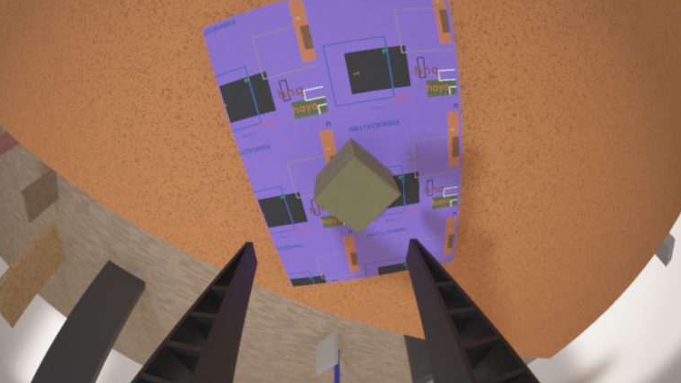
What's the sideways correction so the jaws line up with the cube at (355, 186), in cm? Right by 1.3 cm.
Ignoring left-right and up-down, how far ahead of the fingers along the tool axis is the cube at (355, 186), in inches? Roughly 1.8 in.
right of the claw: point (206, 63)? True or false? False.
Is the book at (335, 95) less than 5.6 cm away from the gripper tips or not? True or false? False.
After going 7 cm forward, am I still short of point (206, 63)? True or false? True.
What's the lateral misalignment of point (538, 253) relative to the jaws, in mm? Right by 244 mm.
